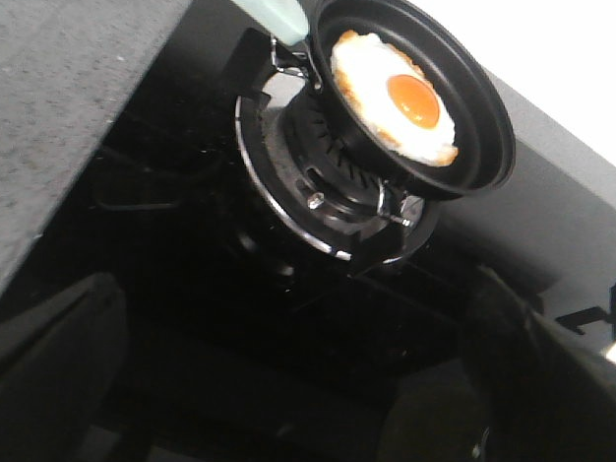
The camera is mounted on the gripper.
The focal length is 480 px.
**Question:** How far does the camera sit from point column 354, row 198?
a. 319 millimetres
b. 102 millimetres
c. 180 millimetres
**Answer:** a

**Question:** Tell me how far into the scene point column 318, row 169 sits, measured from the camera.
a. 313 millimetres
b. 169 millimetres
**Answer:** a

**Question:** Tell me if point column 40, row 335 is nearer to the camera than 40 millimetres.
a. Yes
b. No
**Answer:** b

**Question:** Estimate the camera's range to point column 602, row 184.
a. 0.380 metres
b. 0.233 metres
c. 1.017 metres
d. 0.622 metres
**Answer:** d

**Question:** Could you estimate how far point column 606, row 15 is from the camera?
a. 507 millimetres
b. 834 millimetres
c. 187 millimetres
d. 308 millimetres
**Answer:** a

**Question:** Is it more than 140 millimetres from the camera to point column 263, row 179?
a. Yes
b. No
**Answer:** a

